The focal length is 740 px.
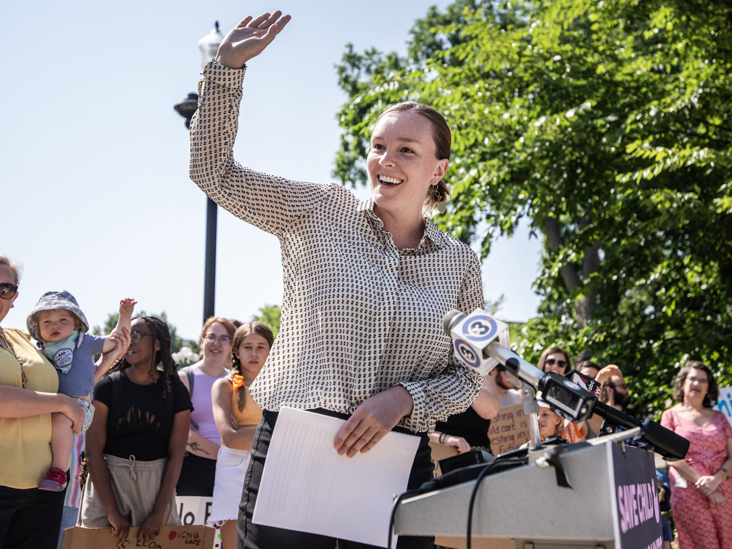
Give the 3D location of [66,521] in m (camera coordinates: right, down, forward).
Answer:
(-2.21, 1.82, 5.44)

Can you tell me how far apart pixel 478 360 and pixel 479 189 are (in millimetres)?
8863

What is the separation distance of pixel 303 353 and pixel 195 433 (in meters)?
4.01

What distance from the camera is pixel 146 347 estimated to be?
16.7ft

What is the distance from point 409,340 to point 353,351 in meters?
0.19

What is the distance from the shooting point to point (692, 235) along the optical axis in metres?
9.49

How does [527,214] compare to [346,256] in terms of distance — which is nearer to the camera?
[346,256]

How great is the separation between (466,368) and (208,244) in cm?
516

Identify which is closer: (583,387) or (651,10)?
(583,387)

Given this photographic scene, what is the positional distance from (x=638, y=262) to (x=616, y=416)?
8.95 metres

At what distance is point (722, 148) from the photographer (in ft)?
30.4

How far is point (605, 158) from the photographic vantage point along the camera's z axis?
1015cm

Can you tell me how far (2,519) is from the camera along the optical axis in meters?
3.26

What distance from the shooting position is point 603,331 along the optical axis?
10.2 m

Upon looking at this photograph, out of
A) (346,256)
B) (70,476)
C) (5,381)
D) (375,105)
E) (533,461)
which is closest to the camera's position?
(533,461)

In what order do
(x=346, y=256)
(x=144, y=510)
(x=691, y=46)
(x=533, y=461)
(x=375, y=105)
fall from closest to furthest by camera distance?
(x=533, y=461) < (x=346, y=256) < (x=144, y=510) < (x=691, y=46) < (x=375, y=105)

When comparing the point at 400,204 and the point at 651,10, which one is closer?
the point at 400,204

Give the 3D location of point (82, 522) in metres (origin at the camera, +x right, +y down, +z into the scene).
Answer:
(-1.80, 1.57, 4.67)

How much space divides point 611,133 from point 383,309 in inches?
340

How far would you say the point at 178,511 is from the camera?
5577 mm

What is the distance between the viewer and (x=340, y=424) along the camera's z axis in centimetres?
190

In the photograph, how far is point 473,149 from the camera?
10.8 metres

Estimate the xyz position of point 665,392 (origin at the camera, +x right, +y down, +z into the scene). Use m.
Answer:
(3.79, 1.49, 9.32)
